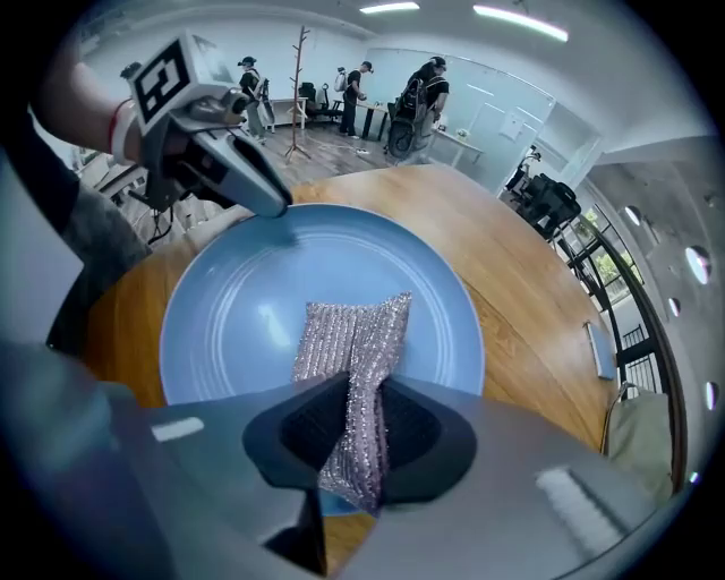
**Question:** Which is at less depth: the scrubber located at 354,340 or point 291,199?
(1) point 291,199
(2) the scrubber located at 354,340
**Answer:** 2

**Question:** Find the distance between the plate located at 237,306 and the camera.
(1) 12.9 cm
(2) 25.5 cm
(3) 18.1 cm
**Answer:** 1

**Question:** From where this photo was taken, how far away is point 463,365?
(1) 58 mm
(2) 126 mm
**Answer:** 2

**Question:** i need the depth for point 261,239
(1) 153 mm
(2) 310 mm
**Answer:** 1

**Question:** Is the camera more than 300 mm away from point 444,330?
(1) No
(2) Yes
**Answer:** 1

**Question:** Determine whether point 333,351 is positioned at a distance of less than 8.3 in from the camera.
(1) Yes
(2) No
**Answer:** 1

